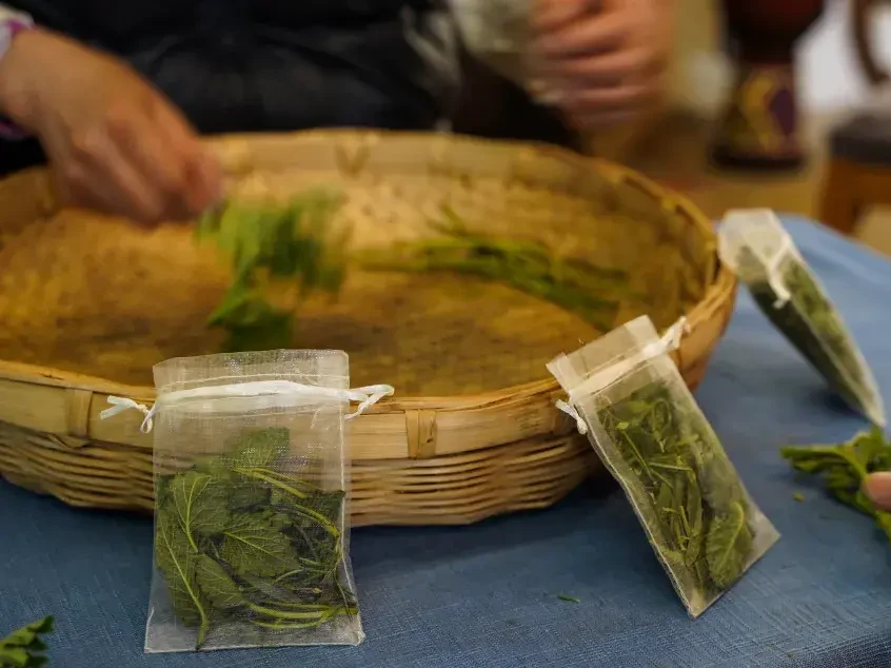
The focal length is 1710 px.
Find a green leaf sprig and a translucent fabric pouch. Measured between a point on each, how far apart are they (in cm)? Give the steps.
Green leaf sprig: pixel (510, 269), depth ≈ 87.9 cm
Translucent fabric pouch: pixel (665, 459), depth ≈ 63.6 cm
Offset across the image ≈ 10.9 cm
Depth offset = 87.9 − 63.6 = 24.3 cm
Straight-line distance = √(offset across the image² + depth offset²) = √(10.9² + 24.3²) = 26.6 cm
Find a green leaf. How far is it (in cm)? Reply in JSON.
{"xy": [854, 473], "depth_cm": 70.7}
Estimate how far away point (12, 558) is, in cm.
64.6
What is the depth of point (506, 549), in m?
0.662
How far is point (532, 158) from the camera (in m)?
0.920
